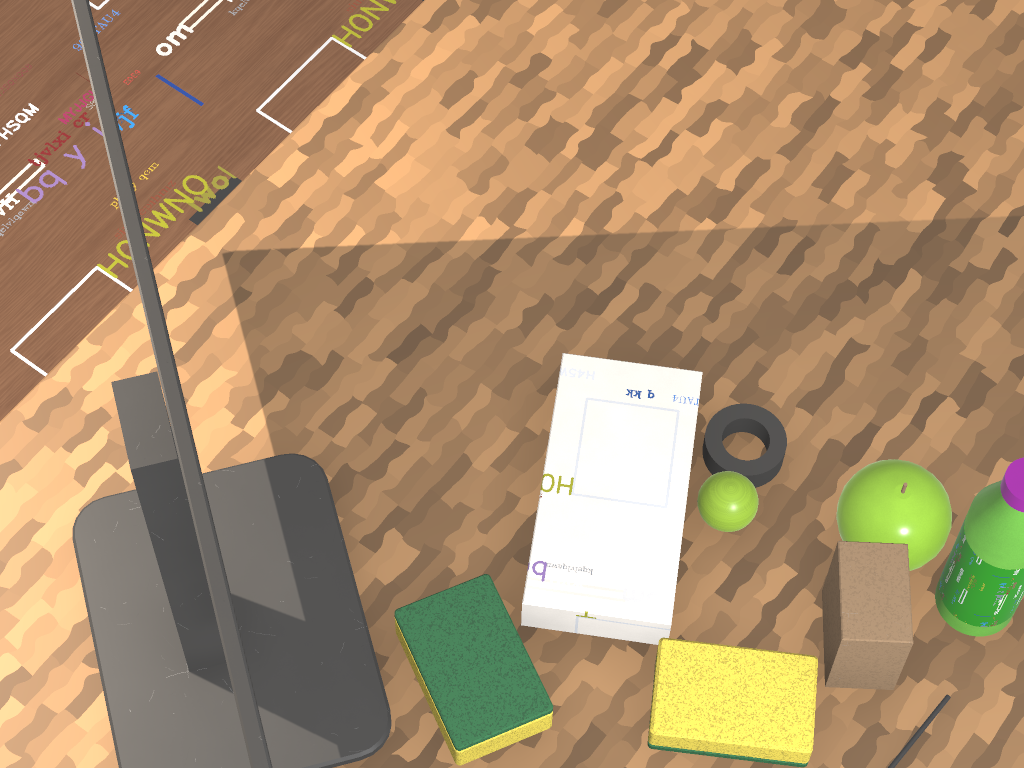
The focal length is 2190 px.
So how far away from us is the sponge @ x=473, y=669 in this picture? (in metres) 1.36m
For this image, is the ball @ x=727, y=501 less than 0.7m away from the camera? No
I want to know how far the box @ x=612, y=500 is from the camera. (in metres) 1.42m
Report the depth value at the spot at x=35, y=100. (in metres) 2.43m
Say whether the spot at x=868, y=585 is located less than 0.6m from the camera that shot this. No
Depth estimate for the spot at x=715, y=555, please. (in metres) 1.43m
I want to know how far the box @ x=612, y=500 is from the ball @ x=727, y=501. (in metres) 0.07m
